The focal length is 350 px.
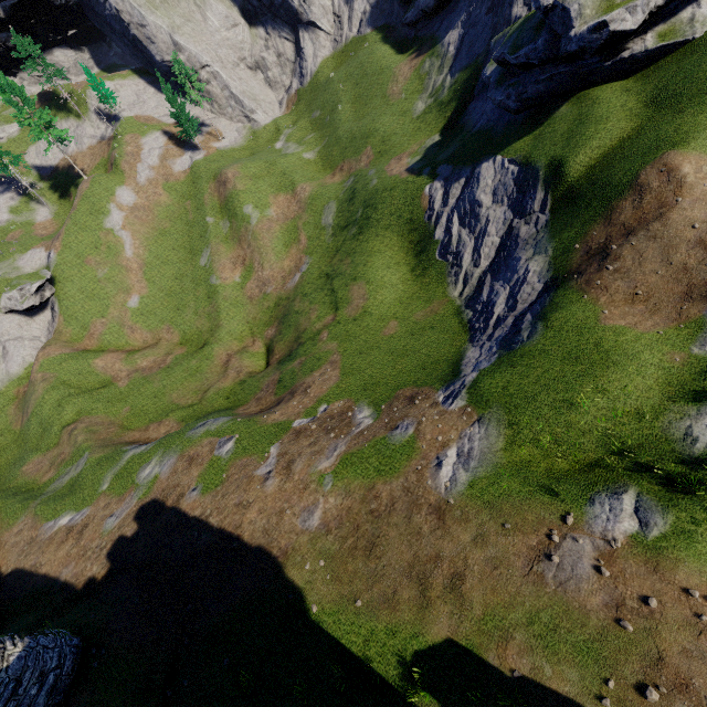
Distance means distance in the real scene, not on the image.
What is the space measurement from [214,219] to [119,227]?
14308 mm

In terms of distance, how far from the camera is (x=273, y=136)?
196ft

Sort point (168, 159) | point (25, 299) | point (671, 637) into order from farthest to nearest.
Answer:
point (168, 159) → point (25, 299) → point (671, 637)

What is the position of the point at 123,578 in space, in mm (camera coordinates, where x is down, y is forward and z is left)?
(13275, 20875, 13601)

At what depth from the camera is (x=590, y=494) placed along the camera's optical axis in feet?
46.6

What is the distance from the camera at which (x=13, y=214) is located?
57.7 meters

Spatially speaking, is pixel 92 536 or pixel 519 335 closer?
pixel 519 335

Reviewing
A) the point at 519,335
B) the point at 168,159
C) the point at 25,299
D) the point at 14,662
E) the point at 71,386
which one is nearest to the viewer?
the point at 14,662

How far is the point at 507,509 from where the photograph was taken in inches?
594

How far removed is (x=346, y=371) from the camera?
29922 millimetres

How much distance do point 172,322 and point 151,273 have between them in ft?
30.1

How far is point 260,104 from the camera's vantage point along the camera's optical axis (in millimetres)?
61688

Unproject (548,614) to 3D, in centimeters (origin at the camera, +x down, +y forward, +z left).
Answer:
(902, 1221, -674)

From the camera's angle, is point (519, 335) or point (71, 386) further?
point (71, 386)

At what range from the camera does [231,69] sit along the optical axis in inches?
2355

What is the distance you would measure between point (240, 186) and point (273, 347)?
85.8 ft

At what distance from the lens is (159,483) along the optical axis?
84.1 ft

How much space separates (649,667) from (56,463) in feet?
144

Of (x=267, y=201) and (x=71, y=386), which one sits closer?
(x=71, y=386)

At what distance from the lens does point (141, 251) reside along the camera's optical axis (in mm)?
51750

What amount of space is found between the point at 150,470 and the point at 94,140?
62.9m

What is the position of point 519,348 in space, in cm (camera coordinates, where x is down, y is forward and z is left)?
(-29, 2042, -960)

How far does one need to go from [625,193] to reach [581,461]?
53.7ft
